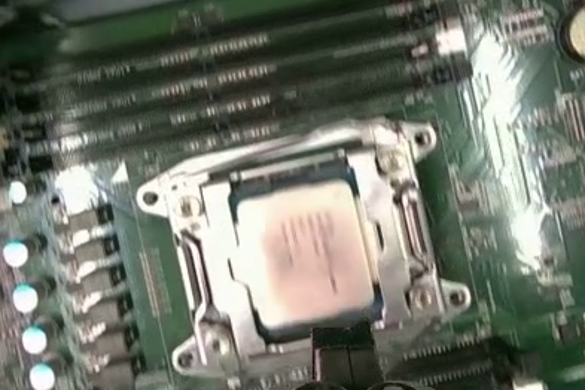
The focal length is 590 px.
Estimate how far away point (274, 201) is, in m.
0.193
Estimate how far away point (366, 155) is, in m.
0.196
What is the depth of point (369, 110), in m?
0.201
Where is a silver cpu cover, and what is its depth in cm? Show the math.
Position in the image: (301, 231)
Endpoints: (184, 274), (426, 221)
Apparent size = sqrt((426 - 184)^2 + (274 - 221)^2) = 248 px
Actual size ≈ 8.3 cm
Depth = focal length * actual size / apparent size = 590 * 8.3 / 248 = 19.7 cm
